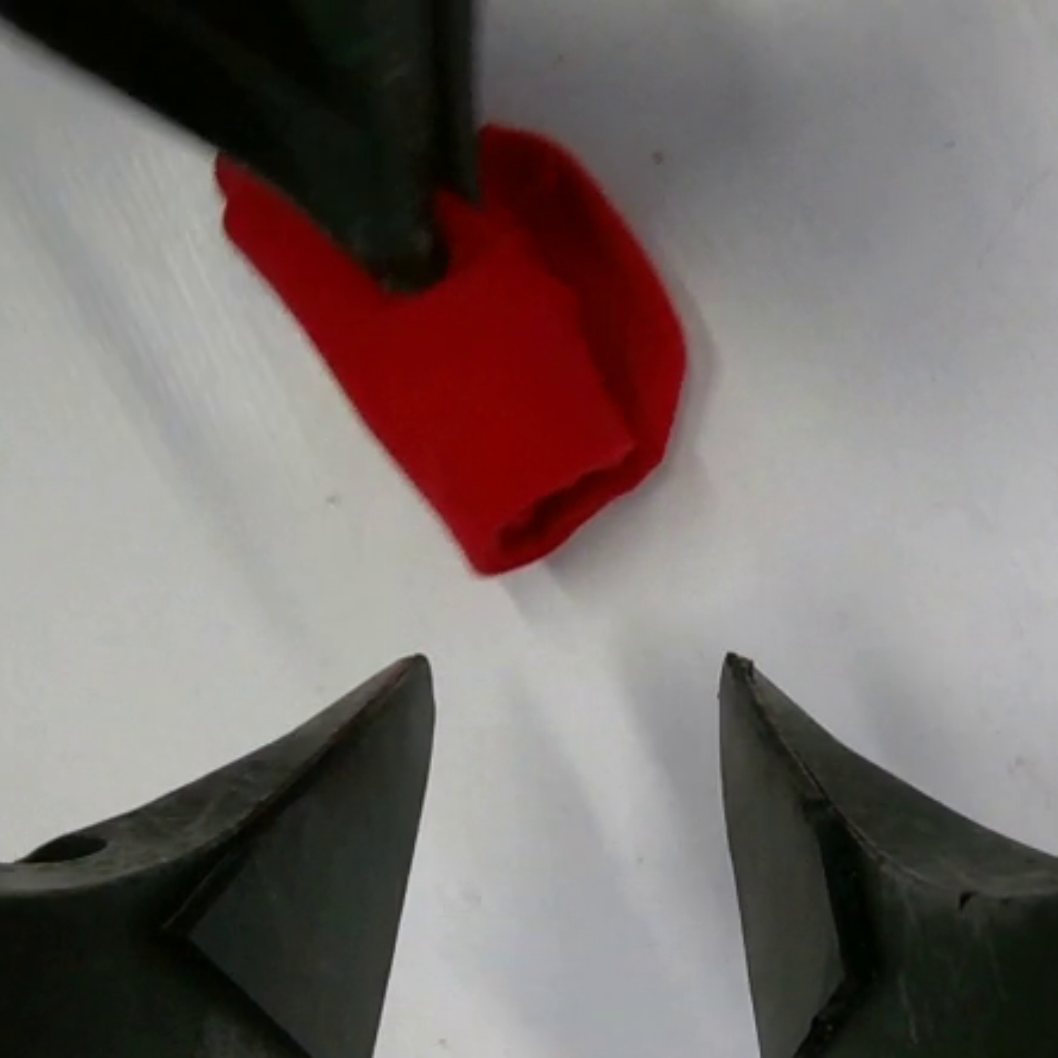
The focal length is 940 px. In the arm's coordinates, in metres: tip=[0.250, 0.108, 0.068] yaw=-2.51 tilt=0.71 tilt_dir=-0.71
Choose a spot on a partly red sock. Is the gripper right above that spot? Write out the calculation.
Partly red sock: pixel (520, 382)
Where the gripper would land: (636, 602)
Error right in the picture ~ -0.016 m
Error up in the picture ~ 0.048 m
Picture right, in the arm's axes = (cos(yaw), sin(yaw)) = (cos(-2.51), sin(-2.51)) = (-0.807, -0.590)
Picture up, in the arm's axes = (-sin(yaw), cos(yaw)) = (0.590, -0.807)
Move = error right * picture right + error up * picture up = -0.016 * (-0.807, -0.590) + 0.048 * (0.590, -0.807) = (0.041, -0.029) m
Target = tip + move = (0.250, 0.108) + (0.041, -0.029) = (0.291, 0.079) m
Length of the move = sqrt(0.041**2 + (-0.029)**2) = 0.050 m
Lined up (within 0.02 m)? 0.050 >= 0.02, so no
